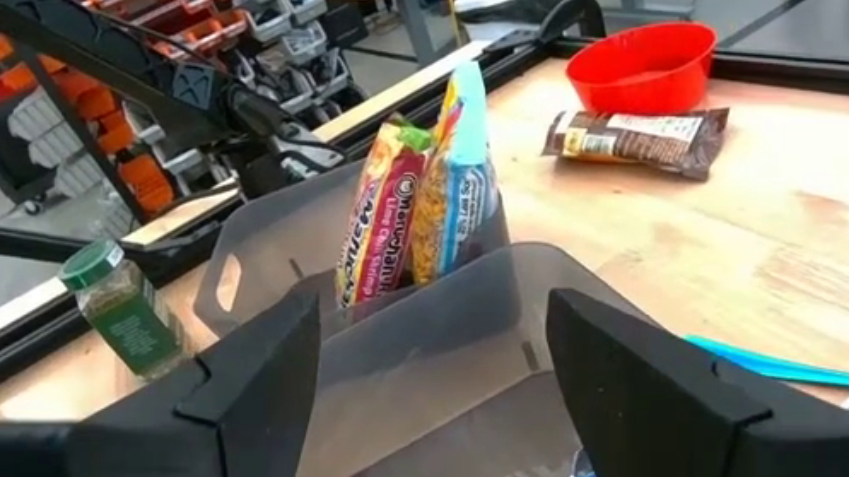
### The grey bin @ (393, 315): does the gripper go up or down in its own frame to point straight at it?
down

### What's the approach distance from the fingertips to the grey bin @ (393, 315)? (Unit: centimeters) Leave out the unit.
13.5

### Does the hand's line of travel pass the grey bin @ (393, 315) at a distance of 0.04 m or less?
Nope.

